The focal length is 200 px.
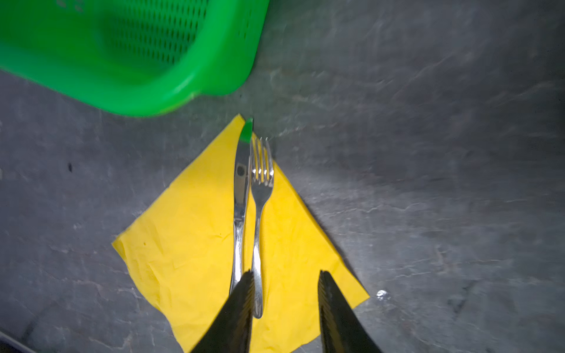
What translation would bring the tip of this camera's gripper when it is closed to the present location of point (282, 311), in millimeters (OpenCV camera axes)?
(-2, 76, 95)

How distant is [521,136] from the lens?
14.5 cm

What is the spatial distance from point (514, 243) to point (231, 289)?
0.791 feet

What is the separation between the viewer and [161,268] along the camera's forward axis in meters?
0.220

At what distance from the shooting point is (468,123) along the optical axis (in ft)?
0.499

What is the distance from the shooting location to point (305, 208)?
18.1 cm

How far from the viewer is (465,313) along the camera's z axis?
0.158m

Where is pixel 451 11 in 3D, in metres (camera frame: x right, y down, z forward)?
(0.126, -0.114, 0.151)

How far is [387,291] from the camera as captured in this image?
170 millimetres

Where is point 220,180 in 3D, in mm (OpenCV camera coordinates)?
(-66, 10, 201)

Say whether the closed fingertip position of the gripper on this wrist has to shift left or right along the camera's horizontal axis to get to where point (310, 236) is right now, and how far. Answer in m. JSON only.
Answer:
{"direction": "right", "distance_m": 0.023}

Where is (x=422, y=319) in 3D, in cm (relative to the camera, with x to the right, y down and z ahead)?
(11.3, 11.7, 16.5)

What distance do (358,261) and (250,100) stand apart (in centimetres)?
17.1

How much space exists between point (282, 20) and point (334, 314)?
20.9 cm

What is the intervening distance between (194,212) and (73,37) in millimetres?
208

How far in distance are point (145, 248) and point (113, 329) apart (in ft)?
0.401

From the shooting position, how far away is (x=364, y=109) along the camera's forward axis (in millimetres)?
169

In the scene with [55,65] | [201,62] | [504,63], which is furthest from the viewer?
[504,63]

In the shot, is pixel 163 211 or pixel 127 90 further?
pixel 163 211

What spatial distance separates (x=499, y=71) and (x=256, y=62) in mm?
193

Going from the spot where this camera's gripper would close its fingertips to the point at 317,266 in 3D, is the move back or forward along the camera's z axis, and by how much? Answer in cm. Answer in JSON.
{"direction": "forward", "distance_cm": 8.5}

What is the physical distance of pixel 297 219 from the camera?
0.184 meters

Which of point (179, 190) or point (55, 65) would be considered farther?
point (179, 190)

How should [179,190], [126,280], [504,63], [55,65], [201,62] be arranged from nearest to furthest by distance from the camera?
1. [201,62]
2. [55,65]
3. [504,63]
4. [179,190]
5. [126,280]

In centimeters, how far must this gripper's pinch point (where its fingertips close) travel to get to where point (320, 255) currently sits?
9.3

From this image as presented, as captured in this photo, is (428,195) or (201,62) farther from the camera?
(428,195)

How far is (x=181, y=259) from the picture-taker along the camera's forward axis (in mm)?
215
